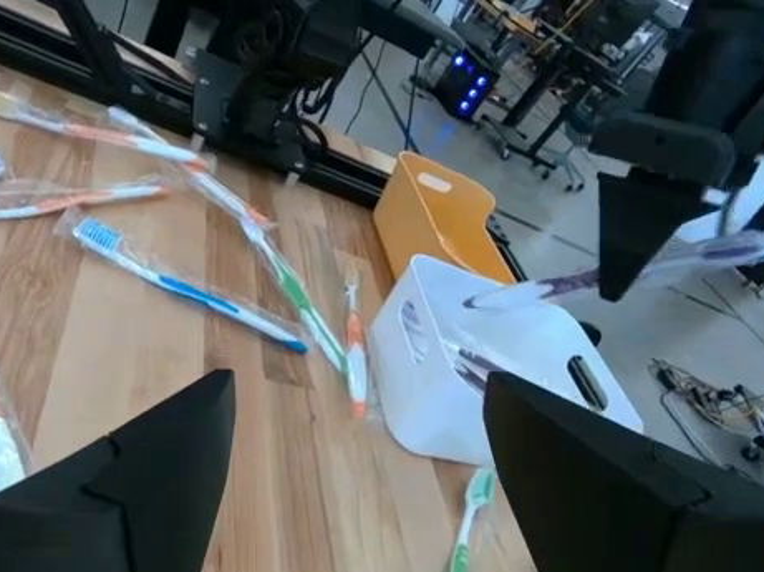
<question>For this image, determine the depth of the green toothbrush at [481, 486]. Report lengths in centimeters. Roughly is fine.</question>
<answer>39 cm</answer>
<question>To get the tool pointing straight at the green toothbrush at [481, 486], which way do I go and by how much in centimeters? Roughly is fine.</question>
<answer>11 cm to the right, then 21 cm down</answer>
